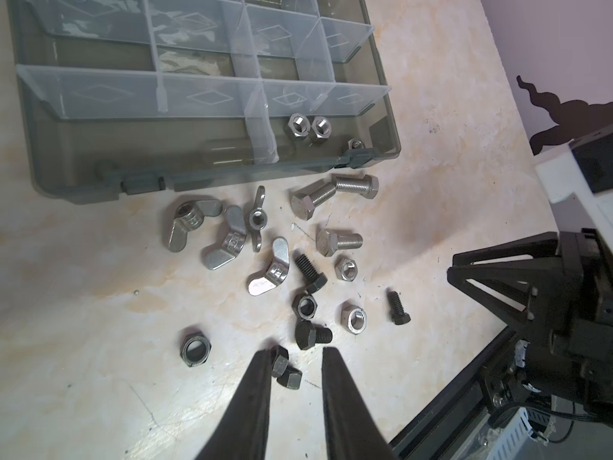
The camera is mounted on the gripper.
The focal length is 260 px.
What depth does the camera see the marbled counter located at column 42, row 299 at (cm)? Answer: Approximately 16 cm.
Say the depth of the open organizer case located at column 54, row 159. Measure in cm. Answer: 16 cm from the camera.
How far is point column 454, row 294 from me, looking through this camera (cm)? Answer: 36 cm.
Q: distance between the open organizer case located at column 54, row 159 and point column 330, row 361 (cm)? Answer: approx 21 cm
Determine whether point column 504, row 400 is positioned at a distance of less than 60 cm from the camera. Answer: yes
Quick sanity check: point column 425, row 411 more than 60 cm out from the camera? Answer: no
